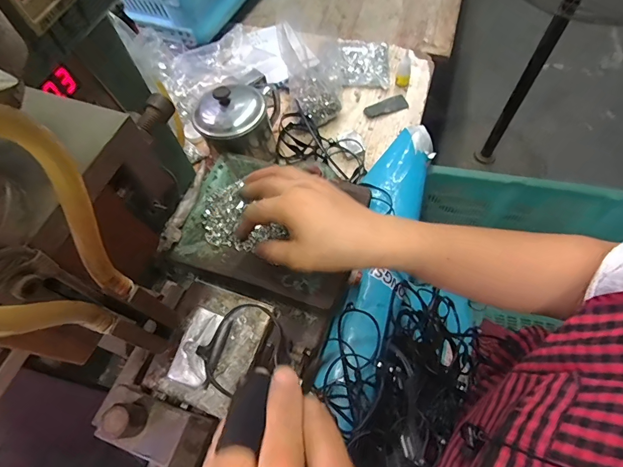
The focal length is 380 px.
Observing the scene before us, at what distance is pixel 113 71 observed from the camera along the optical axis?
294 millimetres

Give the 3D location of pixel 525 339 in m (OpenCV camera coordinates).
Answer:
(0.270, 0.133, 0.475)

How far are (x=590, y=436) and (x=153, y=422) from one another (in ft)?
0.868

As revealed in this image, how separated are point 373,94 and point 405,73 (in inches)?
2.71

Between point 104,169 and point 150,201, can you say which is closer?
point 104,169

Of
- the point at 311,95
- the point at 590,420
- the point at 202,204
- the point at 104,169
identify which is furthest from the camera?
the point at 311,95

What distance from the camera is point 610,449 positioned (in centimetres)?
20.9

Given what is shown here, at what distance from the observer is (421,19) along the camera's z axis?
1.001m

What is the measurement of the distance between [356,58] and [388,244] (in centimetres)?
53.5

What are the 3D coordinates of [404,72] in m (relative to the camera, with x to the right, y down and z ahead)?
(0.171, -0.297, 0.692)

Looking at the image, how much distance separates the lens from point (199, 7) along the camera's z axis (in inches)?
27.41

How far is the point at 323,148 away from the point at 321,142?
0.93 inches

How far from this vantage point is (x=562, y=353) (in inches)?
10.95

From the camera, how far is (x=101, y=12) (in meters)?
0.213

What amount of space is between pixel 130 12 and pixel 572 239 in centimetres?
84.2

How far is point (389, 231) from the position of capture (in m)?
0.322

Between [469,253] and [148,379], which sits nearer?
[148,379]

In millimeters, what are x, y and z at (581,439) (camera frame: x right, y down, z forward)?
(163, 124, 227)

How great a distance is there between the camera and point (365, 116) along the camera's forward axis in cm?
65.8

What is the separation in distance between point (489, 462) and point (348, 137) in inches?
18.37

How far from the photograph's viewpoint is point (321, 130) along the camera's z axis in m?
0.646

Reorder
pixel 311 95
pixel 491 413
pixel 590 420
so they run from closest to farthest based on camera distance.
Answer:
pixel 590 420 < pixel 491 413 < pixel 311 95

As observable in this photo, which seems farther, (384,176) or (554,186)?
(554,186)
